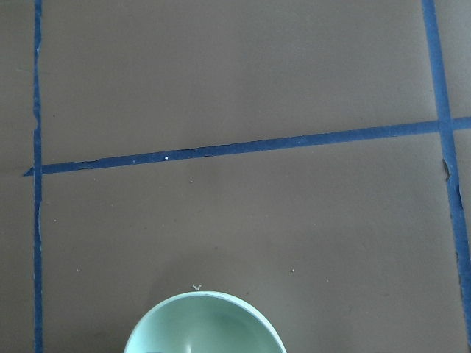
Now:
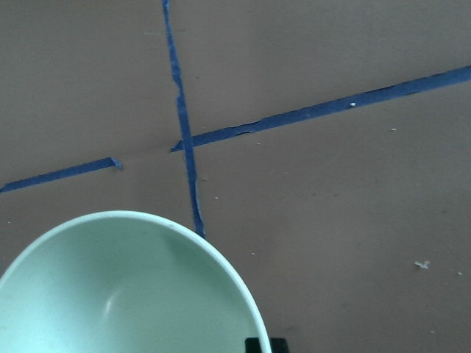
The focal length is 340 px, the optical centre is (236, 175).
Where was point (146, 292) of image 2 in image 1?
out of view
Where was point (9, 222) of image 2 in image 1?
out of view
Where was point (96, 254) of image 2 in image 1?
out of view
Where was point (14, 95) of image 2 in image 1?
out of view
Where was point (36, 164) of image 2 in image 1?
out of view
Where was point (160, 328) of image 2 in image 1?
out of view
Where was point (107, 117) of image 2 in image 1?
out of view
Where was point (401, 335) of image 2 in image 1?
hidden
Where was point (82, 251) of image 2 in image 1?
out of view
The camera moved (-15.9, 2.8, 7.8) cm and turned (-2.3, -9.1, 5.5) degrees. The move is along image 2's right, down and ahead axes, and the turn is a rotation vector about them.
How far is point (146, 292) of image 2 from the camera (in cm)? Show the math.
Same point in image 1: out of view, so can't triangulate
Depth ≈ 19.8 cm
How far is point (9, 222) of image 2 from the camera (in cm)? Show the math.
Same point in image 1: out of view, so can't triangulate
Depth ≈ 43.1 cm
